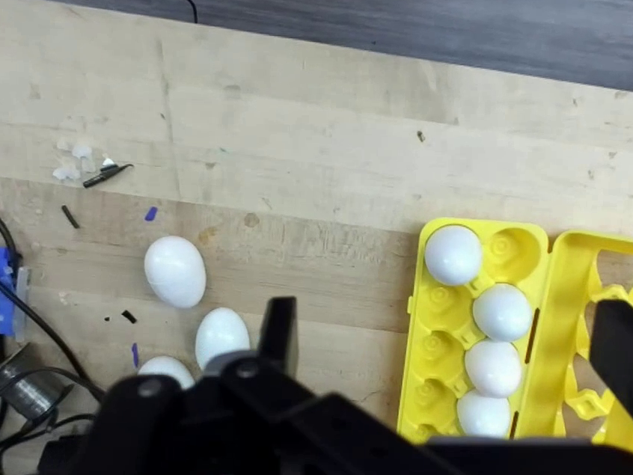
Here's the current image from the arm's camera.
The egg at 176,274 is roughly 45 mm across.
